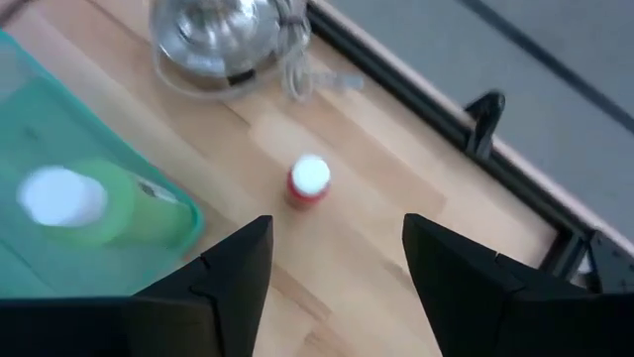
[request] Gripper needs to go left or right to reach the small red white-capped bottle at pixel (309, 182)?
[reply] left
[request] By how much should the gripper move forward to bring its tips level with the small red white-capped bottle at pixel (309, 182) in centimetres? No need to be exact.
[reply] 12 cm
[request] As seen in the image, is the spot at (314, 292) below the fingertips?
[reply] yes
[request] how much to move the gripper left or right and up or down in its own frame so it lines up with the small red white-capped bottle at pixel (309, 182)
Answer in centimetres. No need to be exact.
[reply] left: 1 cm, then down: 3 cm
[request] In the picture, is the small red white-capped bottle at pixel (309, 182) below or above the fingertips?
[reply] above
